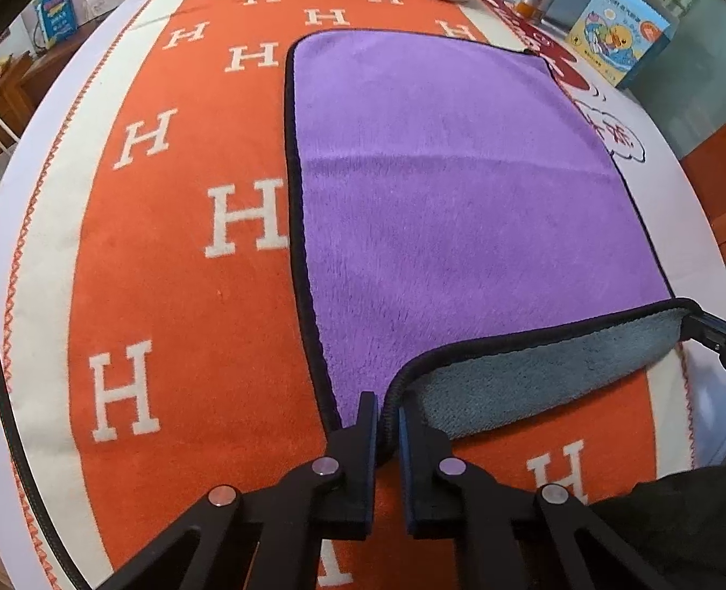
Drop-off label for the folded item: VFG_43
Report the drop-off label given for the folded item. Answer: The drop-off label for the folded item is VFG_43.
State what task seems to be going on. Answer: Robotic grippers seem to be folding a cloth on a table.
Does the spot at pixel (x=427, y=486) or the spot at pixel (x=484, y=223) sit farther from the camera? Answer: the spot at pixel (x=484, y=223)
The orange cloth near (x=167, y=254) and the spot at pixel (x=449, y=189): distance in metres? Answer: about 0.167 m
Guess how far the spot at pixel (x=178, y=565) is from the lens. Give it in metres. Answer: about 0.042 m
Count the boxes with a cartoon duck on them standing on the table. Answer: There is one such box.
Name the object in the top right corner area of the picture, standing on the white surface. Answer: It is a small light blue box with a yellow cartoon duck printed on it.
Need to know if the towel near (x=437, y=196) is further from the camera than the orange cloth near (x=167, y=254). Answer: yes
